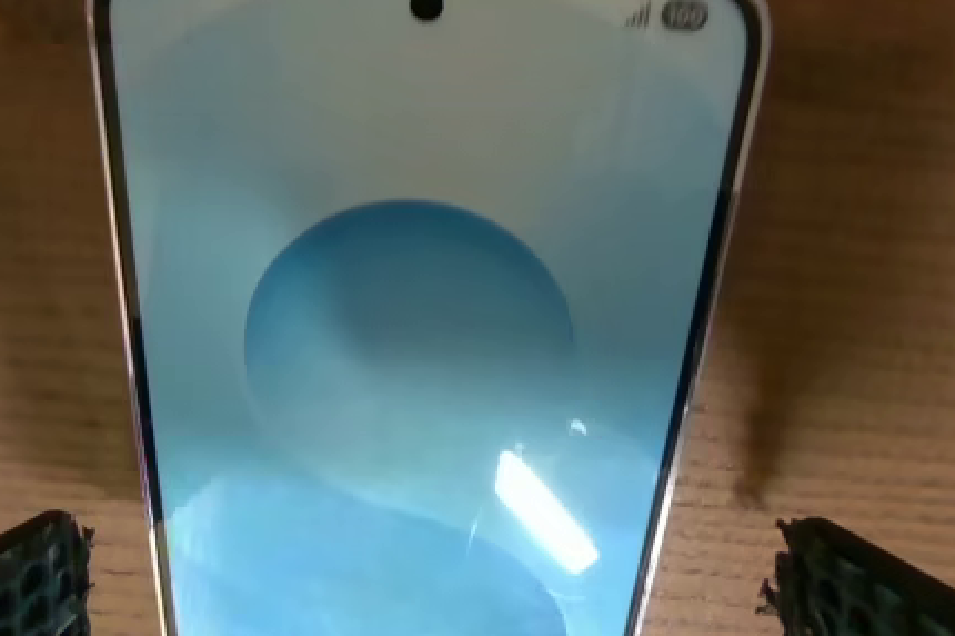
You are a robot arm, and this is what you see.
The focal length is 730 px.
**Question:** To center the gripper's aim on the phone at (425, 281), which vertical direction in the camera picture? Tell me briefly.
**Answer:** Needs to go up.

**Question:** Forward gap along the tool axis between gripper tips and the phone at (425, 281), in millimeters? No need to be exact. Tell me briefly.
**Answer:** Around 7 millimeters forward.

